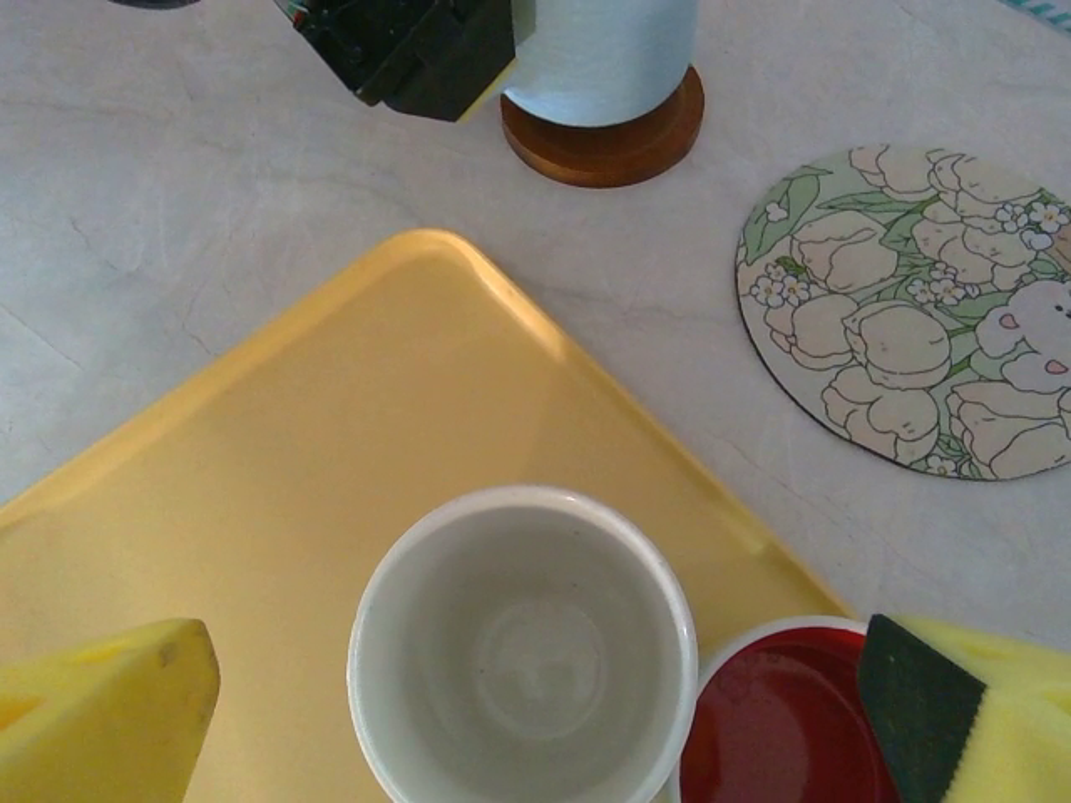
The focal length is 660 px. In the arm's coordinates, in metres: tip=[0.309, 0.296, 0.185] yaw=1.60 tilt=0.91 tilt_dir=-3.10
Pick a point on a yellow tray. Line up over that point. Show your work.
Yellow tray: pixel (335, 502)
Going straight down, the gripper lands at: (544, 693)
Offset right in the picture ≈ -0.088 m
Offset up in the picture ≈ 0.076 m
Picture right, in the arm's axes = (cos(yaw), sin(yaw)) = (cos(1.60), sin(1.60)) = (-0.029, 1.000)
Picture up, in the arm's axes = (-sin(yaw), cos(yaw)) = (-1.000, -0.029)
Move = offset right × picture right + offset up × picture up = -0.088 × (-0.029, 1.000) + 0.076 × (-1.000, -0.029) = (-0.073, -0.090) m
Target = tip + move = (0.309, 0.296) + (-0.073, -0.090) = (0.236, 0.206) m
Length of the move = √((-0.073)² + (-0.090)²) = 0.116 m
Already lined up (within 0.02 m)? 0.116 ≥ 0.02, so no
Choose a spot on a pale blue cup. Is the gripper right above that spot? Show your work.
Pale blue cup: pixel (599, 59)
Going straight down, the gripper lands at: (544, 693)
Offset right in the picture ≈ 0.029 m
Offset up in the picture ≈ 0.250 m
Picture right, in the arm's axes = (cos(yaw), sin(yaw)) = (cos(1.60), sin(1.60)) = (-0.029, 1.000)
Picture up, in the arm's axes = (-sin(yaw), cos(yaw)) = (-1.000, -0.029)
Move = offset right × picture right + offset up × picture up = 0.029 × (-0.029, 1.000) + 0.250 × (-1.000, -0.029) = (-0.251, 0.022) m
Target = tip + move = (0.309, 0.296) + (-0.251, 0.022) = (0.058, 0.318) m
Length of the move = √((-0.251)² + 0.022²) = 0.252 m
Lined up (within 0.02 m)? 0.252 ≥ 0.02, so no
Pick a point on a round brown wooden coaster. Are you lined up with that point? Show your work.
Round brown wooden coaster: pixel (604, 148)
Going straight down, the gripper lands at: (544, 693)
Offset right in the picture ≈ 0.036 m
Offset up in the picture ≈ 0.258 m
Picture right, in the arm's axes = (cos(yaw), sin(yaw)) = (cos(1.60), sin(1.60)) = (-0.029, 1.000)
Picture up, in the arm's axes = (-sin(yaw), cos(yaw)) = (-1.000, -0.029)
Move = offset right × picture right + offset up × picture up = 0.036 × (-0.029, 1.000) + 0.258 × (-1.000, -0.029) = (-0.259, 0.029) m
Target = tip + move = (0.309, 0.296) + (-0.259, 0.029) = (0.050, 0.325) m
Length of the move = √((-0.259)² + 0.029²) = 0.261 m
Lined up (within 0.02 m)? 0.261 ≥ 0.02, so no
